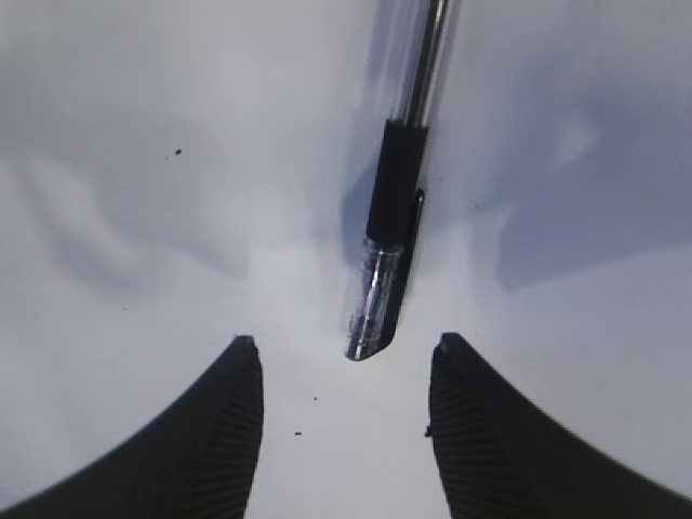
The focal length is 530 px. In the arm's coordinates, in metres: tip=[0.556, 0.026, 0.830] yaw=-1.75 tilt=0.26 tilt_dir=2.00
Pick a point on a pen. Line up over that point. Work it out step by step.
Pen: at (391, 216)
Where the gripper would land: (361, 283)
Error right in the image ≈ 0.007 m
Error up in the image ≈ 0.022 m
Image right, in the arm's axes = (cos(yaw), sin(yaw)) = (cos(-1.75), sin(-1.75)) = (-0.178, -0.984)
Image up, in the arm's axes = (-sin(yaw), cos(yaw)) = (0.984, -0.178)
Move = error right × image right + error up × image up = 0.007 × (-0.178, -0.984) + 0.022 × (0.984, -0.178) = (0.020, -0.011) m
New position = tip + move = (0.556, 0.026) + (0.020, -0.011) = (0.576, 0.015) m
Distance to move = √(0.020² + (-0.011)²) = 0.023 m
Lined up before the move (within 0.02 m)? 0.023 ≥ 0.02, so no
